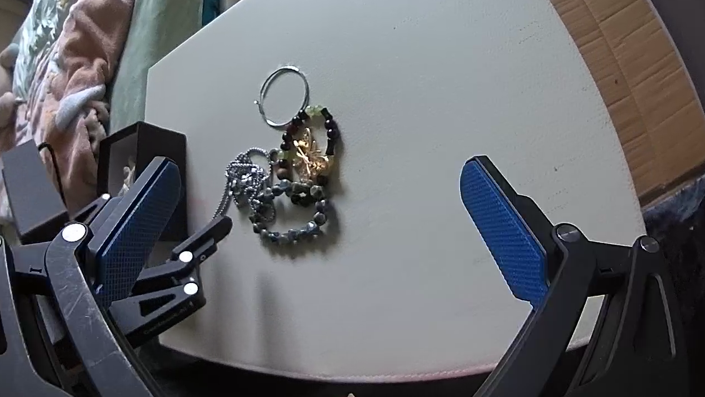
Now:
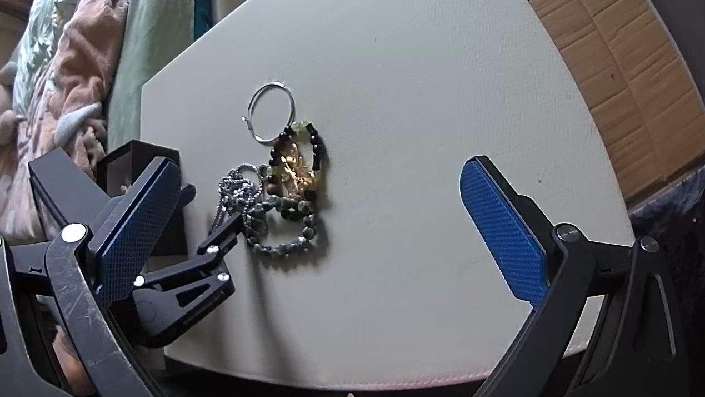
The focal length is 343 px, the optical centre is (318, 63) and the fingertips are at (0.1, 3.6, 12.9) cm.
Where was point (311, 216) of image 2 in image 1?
[323, 201]
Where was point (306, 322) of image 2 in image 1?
[312, 312]
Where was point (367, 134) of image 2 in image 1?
[384, 120]
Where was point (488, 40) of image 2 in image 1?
[508, 32]
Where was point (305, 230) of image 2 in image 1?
[316, 215]
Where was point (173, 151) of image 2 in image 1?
[179, 135]
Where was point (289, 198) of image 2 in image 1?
[300, 183]
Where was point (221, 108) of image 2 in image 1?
[232, 92]
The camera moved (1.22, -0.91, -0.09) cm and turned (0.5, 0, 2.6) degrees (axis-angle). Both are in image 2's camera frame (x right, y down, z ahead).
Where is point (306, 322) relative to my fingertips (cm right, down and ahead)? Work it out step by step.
Same point in image 1: (312, 312)
Lens distortion: too large to triangulate
Depth by eye ~ 19.4 cm
Right of the camera ~ -0.8 cm
Down from the camera ~ 18.5 cm
From the fingertips = (right, down, depth) - fingertips = (-0.8, 18.5, 19.4) - (0.1, 3.6, 12.9) = (-0.9, 14.9, 6.5) cm
If I closed now, would that point be between the fingertips? no
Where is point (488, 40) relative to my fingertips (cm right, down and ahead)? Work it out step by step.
Same point in image 1: (508, 32)
Lens distortion: too large to triangulate
Depth by eye ~ 18.9 cm
Right of the camera ~ 10.3 cm
Down from the camera ~ -1.4 cm
From the fingertips = (right, down, depth) - fingertips = (10.3, -1.4, 18.9) - (0.1, 3.6, 12.9) = (10.2, -5.0, 6.0) cm
If I closed now, would that point be between the fingertips? no
